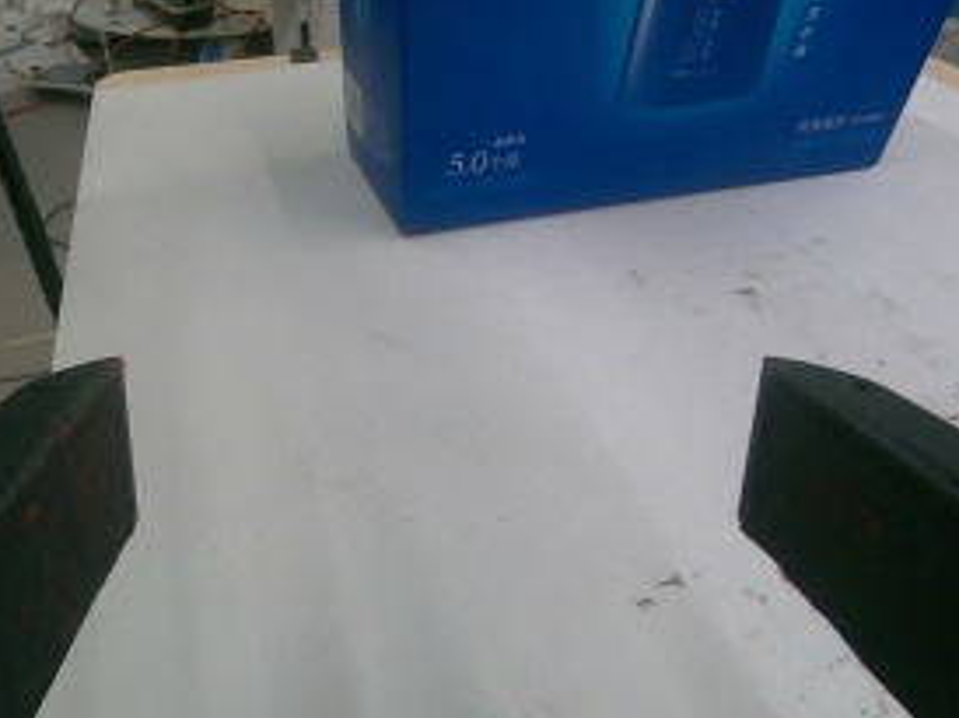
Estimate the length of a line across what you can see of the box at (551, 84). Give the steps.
True size ≈ 29.9 cm
Edges: (348, 84), (911, 84)
Apparent size = 911 - 348 = 563 px
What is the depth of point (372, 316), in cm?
34.2
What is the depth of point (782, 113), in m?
0.40
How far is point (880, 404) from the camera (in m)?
0.08
